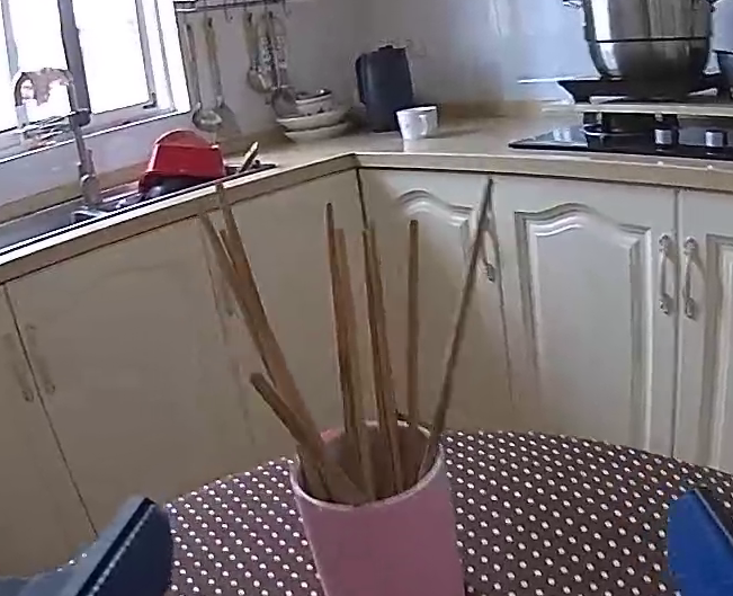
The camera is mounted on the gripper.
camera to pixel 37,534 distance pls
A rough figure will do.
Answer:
1.3 meters
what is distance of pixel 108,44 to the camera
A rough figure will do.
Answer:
1.9 meters
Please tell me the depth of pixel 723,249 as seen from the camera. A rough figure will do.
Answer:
1.0 meters
